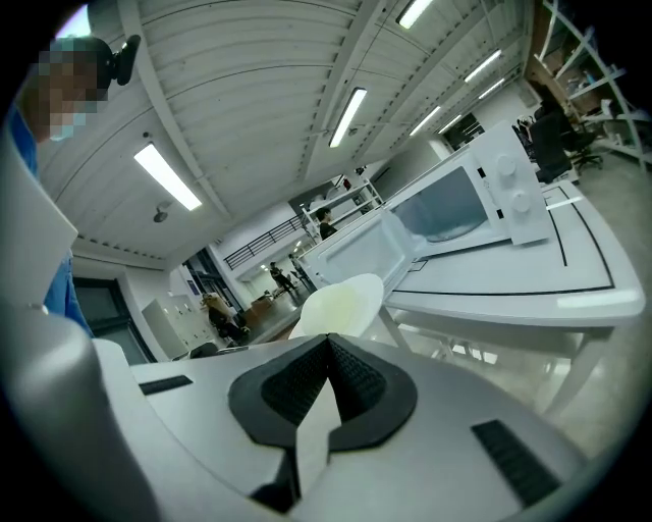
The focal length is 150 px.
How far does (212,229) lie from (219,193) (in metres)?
0.97

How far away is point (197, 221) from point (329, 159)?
3123 millimetres

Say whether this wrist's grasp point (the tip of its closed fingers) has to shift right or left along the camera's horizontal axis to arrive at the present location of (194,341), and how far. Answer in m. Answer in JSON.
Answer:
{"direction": "left", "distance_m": 1.999}

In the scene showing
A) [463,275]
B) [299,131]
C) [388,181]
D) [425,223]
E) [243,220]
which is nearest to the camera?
[463,275]

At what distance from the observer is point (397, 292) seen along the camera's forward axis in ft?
1.48

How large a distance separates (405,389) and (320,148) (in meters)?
3.45

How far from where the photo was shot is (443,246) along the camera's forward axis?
0.41 m

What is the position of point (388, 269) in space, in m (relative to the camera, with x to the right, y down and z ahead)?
(0.202, 0.033, 0.477)

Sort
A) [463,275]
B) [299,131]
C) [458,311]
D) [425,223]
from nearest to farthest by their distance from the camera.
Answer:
[458,311] → [463,275] → [425,223] → [299,131]

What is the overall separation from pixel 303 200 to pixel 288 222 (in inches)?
31.52

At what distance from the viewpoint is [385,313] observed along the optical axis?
634 mm

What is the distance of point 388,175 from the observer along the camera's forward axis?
4.59 m

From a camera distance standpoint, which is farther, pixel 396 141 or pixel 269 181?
pixel 396 141

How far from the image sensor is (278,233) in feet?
14.65

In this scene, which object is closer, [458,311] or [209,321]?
[458,311]

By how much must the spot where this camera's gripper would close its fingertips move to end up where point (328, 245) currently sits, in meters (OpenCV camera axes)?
(0.013, -0.090, 0.290)

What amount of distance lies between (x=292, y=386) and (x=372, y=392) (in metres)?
0.04

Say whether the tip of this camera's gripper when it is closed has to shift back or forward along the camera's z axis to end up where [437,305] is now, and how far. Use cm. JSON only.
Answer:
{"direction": "forward", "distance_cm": 18.3}

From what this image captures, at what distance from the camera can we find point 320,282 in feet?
1.23

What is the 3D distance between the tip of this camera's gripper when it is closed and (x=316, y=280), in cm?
27.0

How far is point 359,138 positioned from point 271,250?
3785mm

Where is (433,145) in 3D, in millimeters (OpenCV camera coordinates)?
(3350, -3576, 3574)

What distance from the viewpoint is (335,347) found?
9.0cm

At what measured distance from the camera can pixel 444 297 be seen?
0.957ft

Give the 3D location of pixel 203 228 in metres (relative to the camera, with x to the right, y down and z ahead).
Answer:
(-2.539, -0.633, 2.652)

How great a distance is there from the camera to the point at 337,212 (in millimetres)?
3522

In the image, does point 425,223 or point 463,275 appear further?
point 425,223
